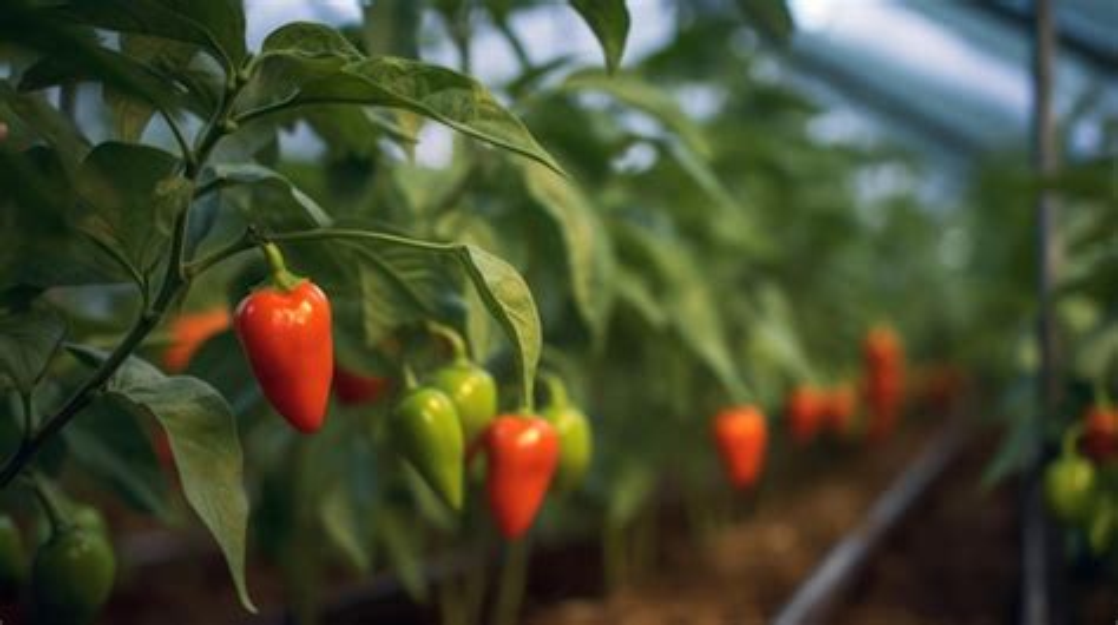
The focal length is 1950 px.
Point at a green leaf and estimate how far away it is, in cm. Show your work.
Position in the image: (390, 93)
Opposite edges: (262, 71), (557, 163)
Size in the image = √((557 − 262)² + (163 − 71)²) = 309 px
True size ≈ 11.7 cm
Depth = focal length × true size ÷ size in the image = 1950 × 11.7 ÷ 309 = 73.8 cm
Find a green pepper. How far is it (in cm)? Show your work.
Position in the image: (430, 439)
Opposite edges: (411, 387), (456, 508)
Size in the image = √((456 − 411)² + (508 − 387)²) = 129 px
True size ≈ 5.5 cm
Depth = focal length × true size ÷ size in the image = 1950 × 5.5 ÷ 129 = 83.1 cm
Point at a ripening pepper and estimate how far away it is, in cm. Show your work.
Position in the image: (288, 345)
Opposite edges: (267, 244), (307, 432)
Size in the image = √((307 − 267)² + (432 − 244)²) = 192 px
True size ≈ 7.4 cm
Depth = focal length × true size ÷ size in the image = 1950 × 7.4 ÷ 192 = 75.2 cm
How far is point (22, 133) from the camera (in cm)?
78.0
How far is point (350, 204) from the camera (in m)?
1.018
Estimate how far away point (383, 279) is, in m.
0.848
